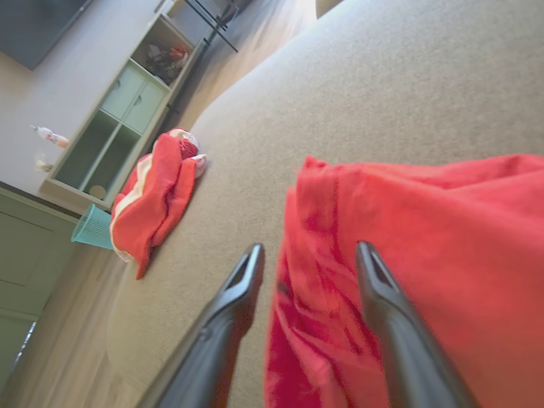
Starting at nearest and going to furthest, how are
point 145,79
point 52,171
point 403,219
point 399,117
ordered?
point 403,219 < point 399,117 < point 52,171 < point 145,79

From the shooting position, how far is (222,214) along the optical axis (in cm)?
28.0

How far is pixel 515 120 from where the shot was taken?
0.375 feet

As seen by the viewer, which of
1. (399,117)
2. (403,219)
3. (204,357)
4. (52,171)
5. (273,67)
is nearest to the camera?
(204,357)

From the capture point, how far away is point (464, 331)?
86 millimetres

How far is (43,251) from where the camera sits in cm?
241.9

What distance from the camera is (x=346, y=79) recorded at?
0.732ft

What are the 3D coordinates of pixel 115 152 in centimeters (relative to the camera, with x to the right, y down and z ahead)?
(-110.4, -36.7, 211.8)

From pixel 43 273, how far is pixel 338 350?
3.039 m

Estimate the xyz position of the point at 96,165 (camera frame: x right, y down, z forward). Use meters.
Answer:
(-1.169, -0.256, 2.011)

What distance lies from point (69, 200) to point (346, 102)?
2.239m

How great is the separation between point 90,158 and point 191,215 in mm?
2047

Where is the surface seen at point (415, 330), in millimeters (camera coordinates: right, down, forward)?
(34, 30, 64)

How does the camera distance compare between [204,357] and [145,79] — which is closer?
[204,357]

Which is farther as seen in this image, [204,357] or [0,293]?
[0,293]

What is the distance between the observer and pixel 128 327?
352 millimetres

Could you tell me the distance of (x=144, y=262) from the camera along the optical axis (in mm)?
365

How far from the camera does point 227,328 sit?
0.078 metres

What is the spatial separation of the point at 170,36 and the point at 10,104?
116.6 centimetres

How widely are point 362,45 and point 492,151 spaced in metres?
0.159

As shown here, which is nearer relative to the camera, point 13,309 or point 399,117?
point 399,117

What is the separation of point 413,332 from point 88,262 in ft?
8.795

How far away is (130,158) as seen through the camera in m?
2.100
